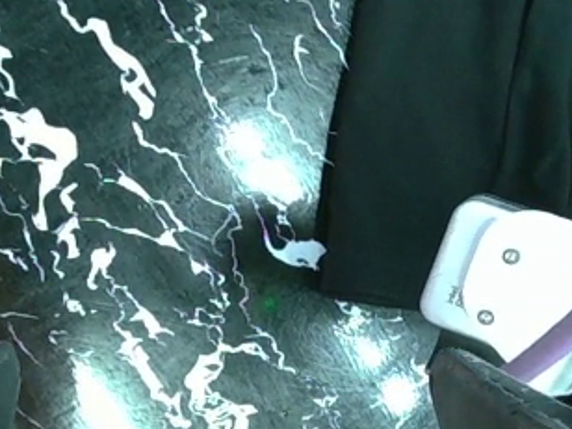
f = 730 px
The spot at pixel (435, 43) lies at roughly 39.1 centimetres from the camera.
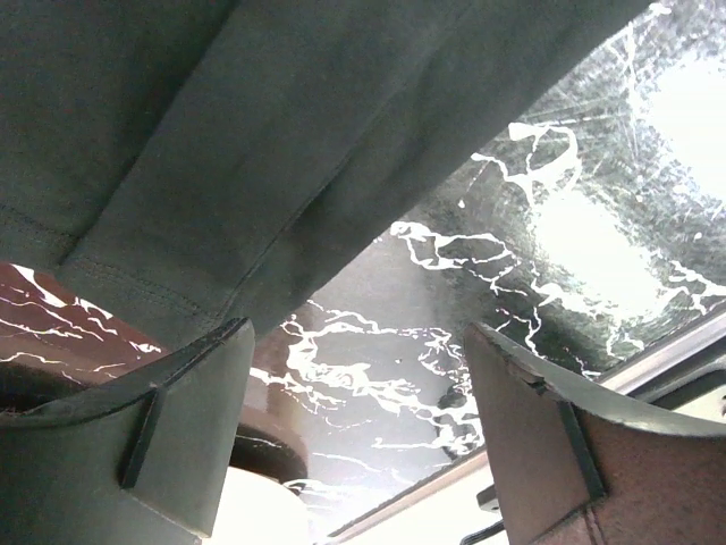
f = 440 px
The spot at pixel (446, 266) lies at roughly 19.0 centimetres from the camera.
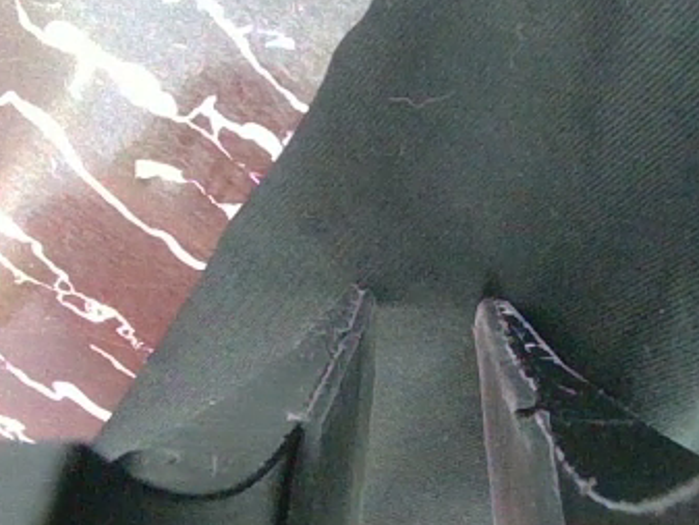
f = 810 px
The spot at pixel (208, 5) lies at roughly 13.6 centimetres from the camera.
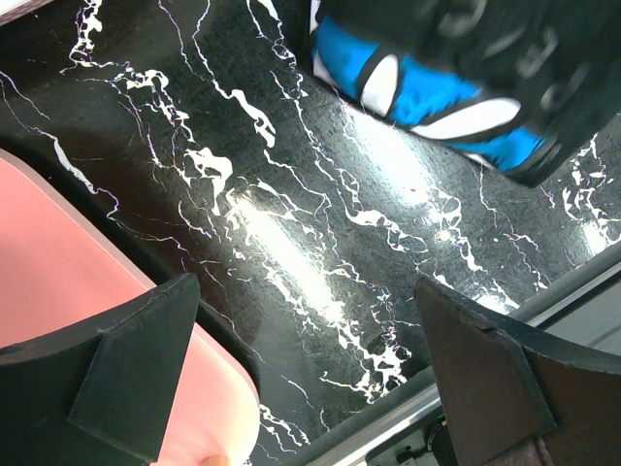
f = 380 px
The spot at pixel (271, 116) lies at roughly 30.5 centimetres from the camera.
